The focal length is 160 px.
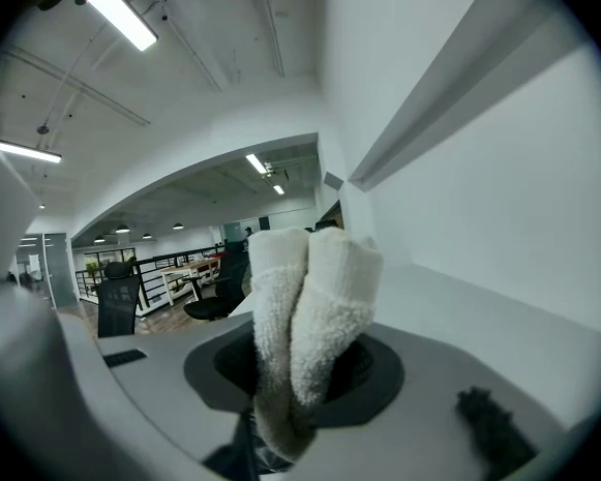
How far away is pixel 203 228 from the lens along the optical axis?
490.8cm

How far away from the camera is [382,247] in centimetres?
127.9

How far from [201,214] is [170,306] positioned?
3.444 metres

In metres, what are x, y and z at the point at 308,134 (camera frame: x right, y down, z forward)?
(0.099, -1.203, 1.569)

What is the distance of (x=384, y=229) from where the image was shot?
3.889 ft

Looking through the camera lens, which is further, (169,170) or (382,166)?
(169,170)

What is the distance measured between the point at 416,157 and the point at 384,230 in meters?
0.652

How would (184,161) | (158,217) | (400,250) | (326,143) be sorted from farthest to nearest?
(158,217) > (184,161) > (326,143) > (400,250)

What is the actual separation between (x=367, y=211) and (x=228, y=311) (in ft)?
5.644

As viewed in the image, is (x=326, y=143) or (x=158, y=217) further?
(x=158, y=217)

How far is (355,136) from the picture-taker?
0.984m

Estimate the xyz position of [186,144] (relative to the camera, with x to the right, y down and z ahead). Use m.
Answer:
(-1.584, -1.328, 1.658)

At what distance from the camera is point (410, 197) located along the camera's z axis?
2.559ft

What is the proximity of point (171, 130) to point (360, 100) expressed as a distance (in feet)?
8.805

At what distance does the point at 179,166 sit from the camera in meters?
1.671

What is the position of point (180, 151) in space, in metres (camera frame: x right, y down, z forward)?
(-1.682, -1.235, 1.667)

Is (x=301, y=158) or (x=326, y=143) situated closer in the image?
(x=326, y=143)

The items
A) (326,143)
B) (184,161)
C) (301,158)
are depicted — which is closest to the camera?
(326,143)

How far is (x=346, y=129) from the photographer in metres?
1.128

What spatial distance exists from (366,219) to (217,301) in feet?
5.858

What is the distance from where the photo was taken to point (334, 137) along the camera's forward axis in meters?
1.442

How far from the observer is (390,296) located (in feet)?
1.834

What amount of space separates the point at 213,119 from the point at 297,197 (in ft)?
13.413
